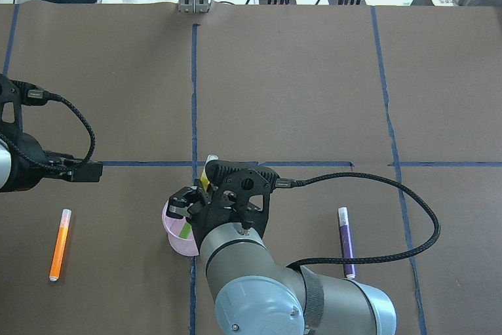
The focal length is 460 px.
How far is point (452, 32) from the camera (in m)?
1.021
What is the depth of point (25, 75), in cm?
96.9
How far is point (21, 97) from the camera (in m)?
0.519
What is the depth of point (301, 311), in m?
0.422
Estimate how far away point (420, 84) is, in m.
0.972
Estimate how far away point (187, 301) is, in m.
0.799
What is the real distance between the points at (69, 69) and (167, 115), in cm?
23.9
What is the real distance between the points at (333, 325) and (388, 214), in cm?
47.6
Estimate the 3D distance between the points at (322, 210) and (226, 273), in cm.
46.3
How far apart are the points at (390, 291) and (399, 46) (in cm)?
54.6
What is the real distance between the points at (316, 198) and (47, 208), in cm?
51.1
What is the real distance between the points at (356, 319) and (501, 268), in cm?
53.0
